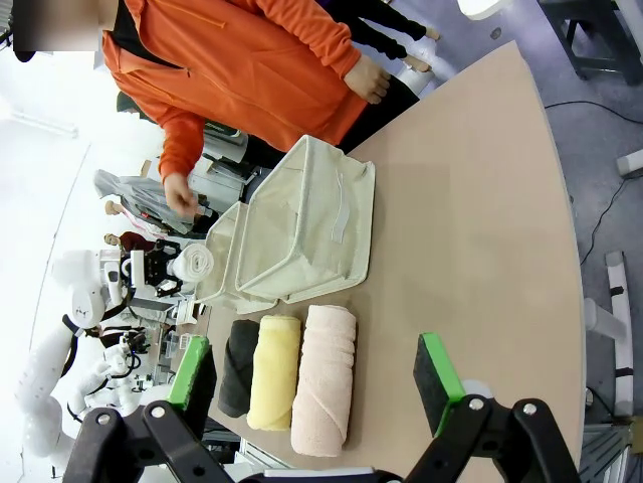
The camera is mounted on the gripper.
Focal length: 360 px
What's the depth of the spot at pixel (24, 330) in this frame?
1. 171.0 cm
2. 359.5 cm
2
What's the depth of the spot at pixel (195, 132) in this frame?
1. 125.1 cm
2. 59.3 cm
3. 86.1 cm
3
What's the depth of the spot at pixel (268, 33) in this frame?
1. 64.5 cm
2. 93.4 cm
1
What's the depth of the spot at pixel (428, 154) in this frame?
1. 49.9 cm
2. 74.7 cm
1
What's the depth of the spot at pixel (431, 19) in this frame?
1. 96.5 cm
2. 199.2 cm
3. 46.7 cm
2
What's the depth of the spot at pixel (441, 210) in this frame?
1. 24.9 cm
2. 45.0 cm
2
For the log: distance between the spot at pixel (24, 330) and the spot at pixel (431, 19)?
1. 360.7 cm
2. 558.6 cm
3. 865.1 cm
2
